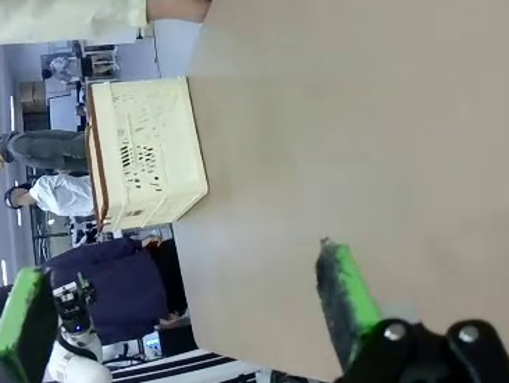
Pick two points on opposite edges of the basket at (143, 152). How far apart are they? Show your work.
Physical size ≈ 21.1 cm
Opposite edges: (90, 159), (197, 144)
Size in pixels = √((197 − 90)² + (159 − 144)²) = 108 px
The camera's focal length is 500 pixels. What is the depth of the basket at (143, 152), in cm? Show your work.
Depth = focal length × physical size ÷ size in pixels = 500 × 21.1 ÷ 108 = 97.7 cm
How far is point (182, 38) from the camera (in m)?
4.539
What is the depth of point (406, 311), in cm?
39.9
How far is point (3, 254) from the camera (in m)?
5.517
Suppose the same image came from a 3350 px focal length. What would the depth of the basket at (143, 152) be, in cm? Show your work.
Depth = focal length × physical size ÷ size in pixels = 3350 × 21.1 ÷ 108 = 654.5 cm
